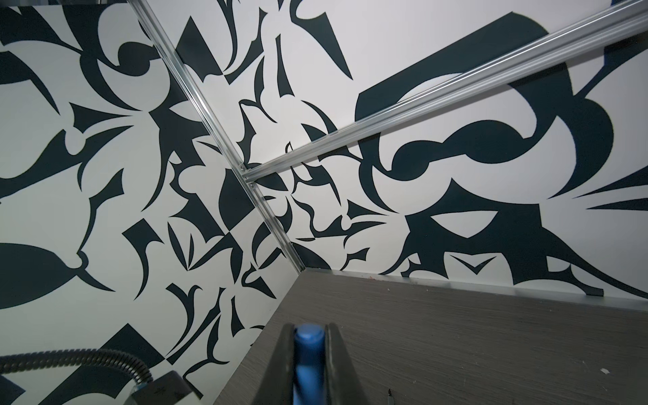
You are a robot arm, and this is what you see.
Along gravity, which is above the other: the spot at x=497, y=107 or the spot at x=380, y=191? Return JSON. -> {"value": "spot at x=497, y=107"}
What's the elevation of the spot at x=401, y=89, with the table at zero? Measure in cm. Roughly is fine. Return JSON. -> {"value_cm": 43}
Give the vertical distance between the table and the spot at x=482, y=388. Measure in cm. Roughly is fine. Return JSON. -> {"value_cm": 0}
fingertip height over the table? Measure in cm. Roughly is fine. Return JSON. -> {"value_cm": 42}
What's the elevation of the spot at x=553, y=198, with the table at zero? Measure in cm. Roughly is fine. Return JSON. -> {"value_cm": 18}
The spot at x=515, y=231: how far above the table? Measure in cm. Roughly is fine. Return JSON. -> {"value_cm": 12}
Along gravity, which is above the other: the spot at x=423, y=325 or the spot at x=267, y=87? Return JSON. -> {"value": "spot at x=267, y=87"}
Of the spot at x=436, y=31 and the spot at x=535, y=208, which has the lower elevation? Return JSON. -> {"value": "spot at x=535, y=208"}
